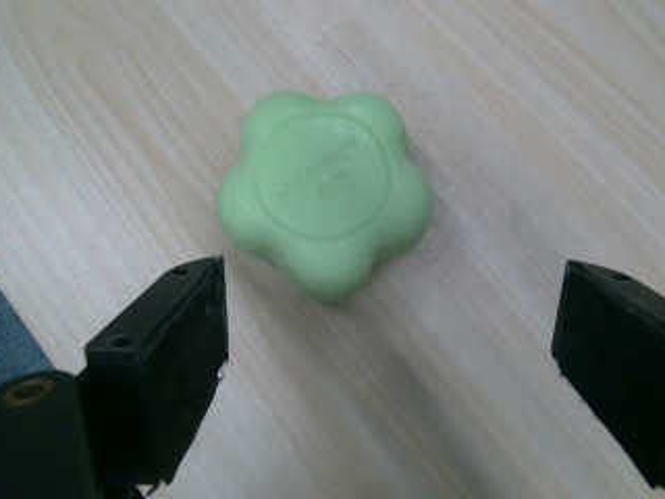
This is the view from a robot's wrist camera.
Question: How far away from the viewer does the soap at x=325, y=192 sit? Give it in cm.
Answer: 12.7 centimeters

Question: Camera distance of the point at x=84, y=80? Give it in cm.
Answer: 17.0 centimeters

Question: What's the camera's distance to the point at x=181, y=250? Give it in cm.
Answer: 16.0 centimeters

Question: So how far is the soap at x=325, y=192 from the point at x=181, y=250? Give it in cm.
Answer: 6.3 centimeters

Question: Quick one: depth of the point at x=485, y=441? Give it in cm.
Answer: 15.0 centimeters

